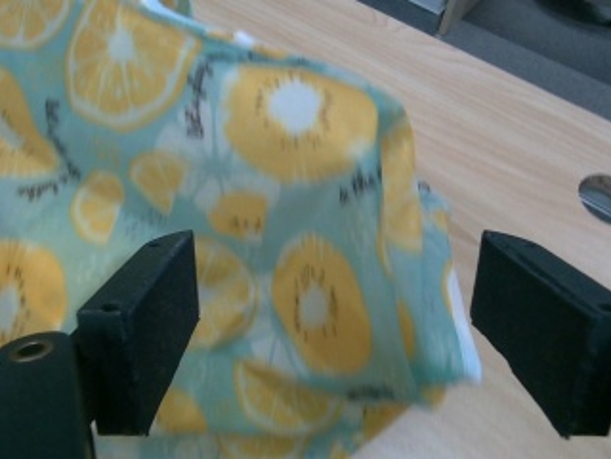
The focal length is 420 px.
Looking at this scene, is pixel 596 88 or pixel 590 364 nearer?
pixel 590 364

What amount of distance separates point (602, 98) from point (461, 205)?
49.42 inches

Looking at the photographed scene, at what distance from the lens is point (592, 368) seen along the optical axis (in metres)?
0.068

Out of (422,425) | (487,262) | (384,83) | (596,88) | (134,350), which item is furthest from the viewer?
(596,88)

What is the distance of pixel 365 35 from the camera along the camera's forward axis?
0.407 metres

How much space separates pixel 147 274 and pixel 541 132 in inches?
14.35

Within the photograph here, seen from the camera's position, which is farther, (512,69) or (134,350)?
(512,69)

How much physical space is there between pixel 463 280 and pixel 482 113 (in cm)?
16.4

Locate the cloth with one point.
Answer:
[184,144]

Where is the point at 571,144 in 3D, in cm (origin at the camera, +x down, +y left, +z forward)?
(-7.0, -22.0, 34.2)

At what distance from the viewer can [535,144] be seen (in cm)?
34.1

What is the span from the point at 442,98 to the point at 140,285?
35.0cm

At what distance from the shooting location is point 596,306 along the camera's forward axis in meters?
0.067

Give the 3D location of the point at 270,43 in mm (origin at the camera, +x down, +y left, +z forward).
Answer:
(-178, 34, 394)

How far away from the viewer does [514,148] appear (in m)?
0.337

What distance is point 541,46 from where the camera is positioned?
1.344 m

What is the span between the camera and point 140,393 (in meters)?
0.069

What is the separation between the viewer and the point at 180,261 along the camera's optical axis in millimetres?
89
